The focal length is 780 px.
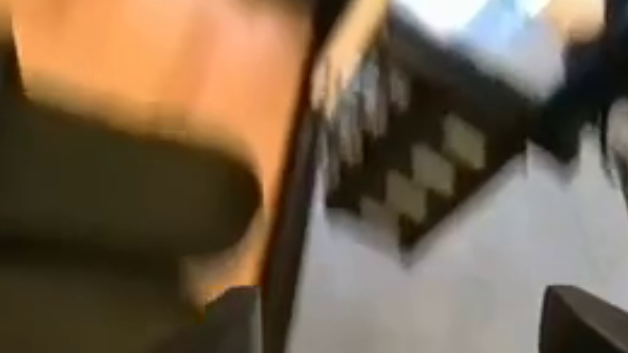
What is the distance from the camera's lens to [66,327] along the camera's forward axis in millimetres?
339

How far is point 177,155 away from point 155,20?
17.9 cm

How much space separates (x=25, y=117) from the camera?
389 mm

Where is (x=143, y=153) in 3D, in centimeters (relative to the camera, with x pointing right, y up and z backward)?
(-9.2, 1.2, -42.0)

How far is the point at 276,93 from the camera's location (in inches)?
24.07

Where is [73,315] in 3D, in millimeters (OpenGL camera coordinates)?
(-106, -61, -341)

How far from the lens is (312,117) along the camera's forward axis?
608 mm

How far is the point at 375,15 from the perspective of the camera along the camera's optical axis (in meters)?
0.693

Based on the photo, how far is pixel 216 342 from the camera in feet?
0.292

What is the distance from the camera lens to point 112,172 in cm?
39.8

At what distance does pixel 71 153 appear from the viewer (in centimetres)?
39.2

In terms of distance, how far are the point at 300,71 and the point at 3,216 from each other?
1.135 ft

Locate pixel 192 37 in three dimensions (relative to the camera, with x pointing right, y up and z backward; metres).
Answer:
(-0.092, 0.105, -0.591)

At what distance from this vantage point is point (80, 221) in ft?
1.226
